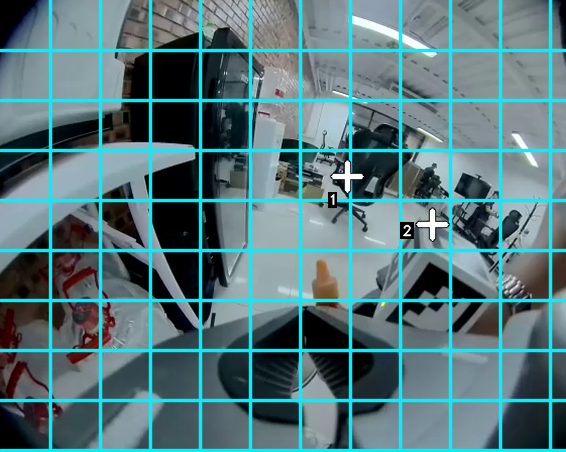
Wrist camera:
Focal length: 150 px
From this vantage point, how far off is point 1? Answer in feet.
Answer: Its depth is about 4.7 feet.
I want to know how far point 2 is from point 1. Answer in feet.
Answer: About 5.0 feet apart.
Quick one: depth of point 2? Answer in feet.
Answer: 0.3 feet from the camera.
